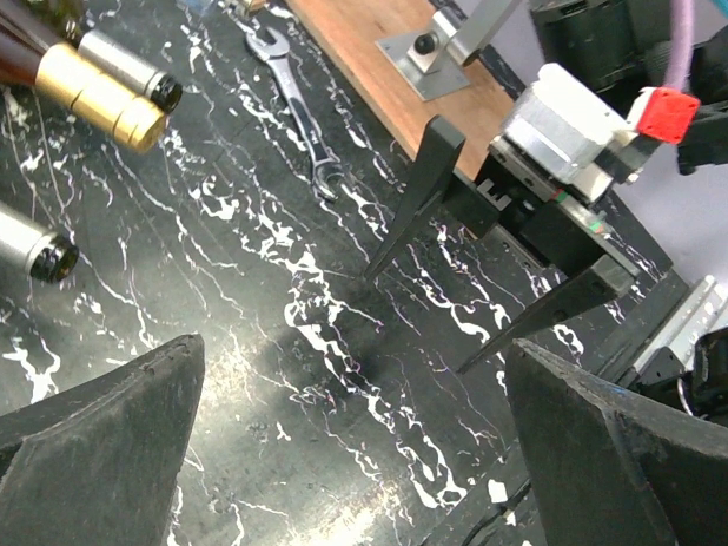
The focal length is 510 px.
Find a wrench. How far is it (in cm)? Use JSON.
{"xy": [271, 52], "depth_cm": 55.2}
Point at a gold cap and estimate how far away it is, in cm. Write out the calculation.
Pixel: (121, 112)
Edges: (86, 118), (113, 79)
Apparent span = √((113 - 86)² + (118 - 79)²) = 47 px
True span ≈ 2.6 cm
Distance from the camera = focal length × true span / apparent span = 510 × 2.6 / 47 = 28.2 cm
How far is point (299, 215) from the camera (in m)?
0.479
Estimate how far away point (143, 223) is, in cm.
41.1
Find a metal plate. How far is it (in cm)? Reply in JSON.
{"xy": [434, 85], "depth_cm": 63.1}
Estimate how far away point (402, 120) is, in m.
0.581
